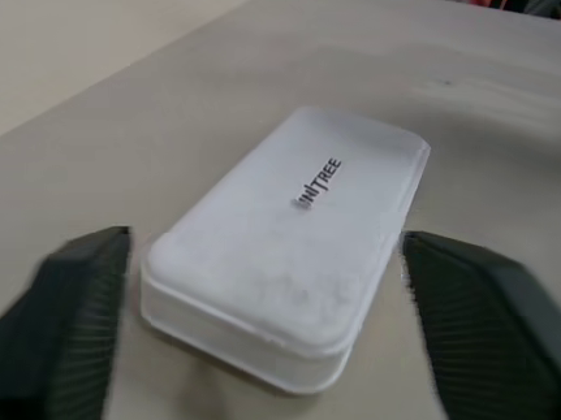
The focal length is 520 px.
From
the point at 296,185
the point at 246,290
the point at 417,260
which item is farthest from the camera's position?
the point at 296,185

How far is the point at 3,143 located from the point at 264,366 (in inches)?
8.44

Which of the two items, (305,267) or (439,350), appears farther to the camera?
(305,267)

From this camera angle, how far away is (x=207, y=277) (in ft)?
0.548

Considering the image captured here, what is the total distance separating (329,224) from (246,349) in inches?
2.46

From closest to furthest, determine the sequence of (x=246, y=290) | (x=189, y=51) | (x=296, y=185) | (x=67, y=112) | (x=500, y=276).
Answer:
(x=500, y=276)
(x=246, y=290)
(x=296, y=185)
(x=67, y=112)
(x=189, y=51)

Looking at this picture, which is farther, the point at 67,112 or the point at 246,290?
the point at 67,112

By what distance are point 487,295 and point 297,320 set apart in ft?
0.293

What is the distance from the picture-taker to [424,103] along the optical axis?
1.302ft

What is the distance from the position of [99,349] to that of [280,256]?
0.110m

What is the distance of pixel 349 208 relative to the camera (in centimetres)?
21.3

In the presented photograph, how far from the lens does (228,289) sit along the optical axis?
0.537 ft

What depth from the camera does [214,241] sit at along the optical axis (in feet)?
0.595

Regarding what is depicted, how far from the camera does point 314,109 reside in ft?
0.937

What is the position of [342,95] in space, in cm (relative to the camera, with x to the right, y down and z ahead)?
(4.6, -8.6, 39.1)

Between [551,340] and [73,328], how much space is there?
0.060m

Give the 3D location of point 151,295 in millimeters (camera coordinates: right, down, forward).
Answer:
(-44, 29, 172)

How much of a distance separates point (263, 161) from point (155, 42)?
0.273 m

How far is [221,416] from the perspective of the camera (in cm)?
16.3

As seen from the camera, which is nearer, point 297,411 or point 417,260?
point 417,260

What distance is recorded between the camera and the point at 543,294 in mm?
73

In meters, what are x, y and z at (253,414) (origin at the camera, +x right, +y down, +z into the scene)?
(-0.009, 0.066, 0.165)

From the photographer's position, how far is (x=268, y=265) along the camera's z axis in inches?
6.89
